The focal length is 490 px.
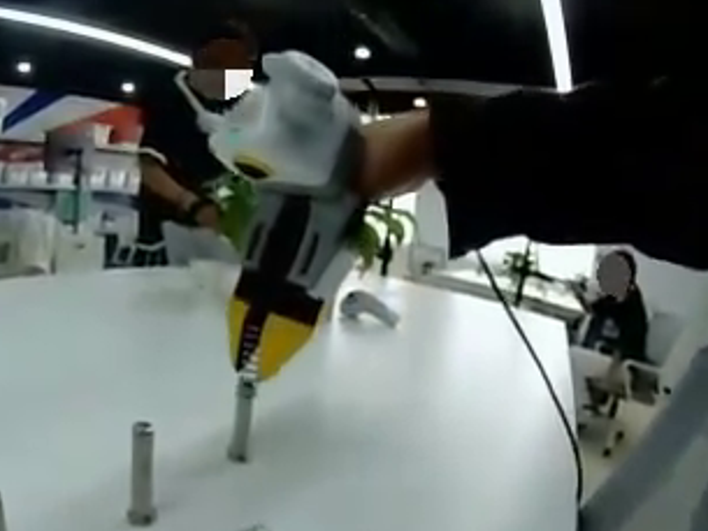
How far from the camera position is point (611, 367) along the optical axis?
301.0 centimetres

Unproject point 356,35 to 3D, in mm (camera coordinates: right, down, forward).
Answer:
(132, -2117, 4188)

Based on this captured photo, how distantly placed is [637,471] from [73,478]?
402mm

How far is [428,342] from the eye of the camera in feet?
2.913

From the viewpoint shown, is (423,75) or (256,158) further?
(423,75)

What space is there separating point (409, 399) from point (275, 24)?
4275mm

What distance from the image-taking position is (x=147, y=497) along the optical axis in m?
0.221

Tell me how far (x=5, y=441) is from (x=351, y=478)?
0.256m

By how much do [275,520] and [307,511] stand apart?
0.024 meters

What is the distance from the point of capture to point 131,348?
1.825ft

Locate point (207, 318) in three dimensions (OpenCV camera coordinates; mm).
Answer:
(-243, 87, 794)

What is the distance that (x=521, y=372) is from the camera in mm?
793

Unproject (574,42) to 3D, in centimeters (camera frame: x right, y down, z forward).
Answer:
(186.5, -190.1, 346.4)

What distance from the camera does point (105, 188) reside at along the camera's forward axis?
4.122 metres

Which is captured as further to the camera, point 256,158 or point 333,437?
point 333,437

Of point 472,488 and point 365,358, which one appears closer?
point 472,488

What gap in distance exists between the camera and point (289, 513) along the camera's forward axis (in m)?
0.265

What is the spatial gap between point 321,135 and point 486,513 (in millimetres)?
267

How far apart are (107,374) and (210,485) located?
0.236 meters

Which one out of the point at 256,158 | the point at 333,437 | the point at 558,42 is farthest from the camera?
the point at 558,42

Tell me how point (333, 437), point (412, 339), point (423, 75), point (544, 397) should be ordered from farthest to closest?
point (423, 75) → point (412, 339) → point (544, 397) → point (333, 437)

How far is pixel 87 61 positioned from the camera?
425.4cm

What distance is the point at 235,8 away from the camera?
3.757m
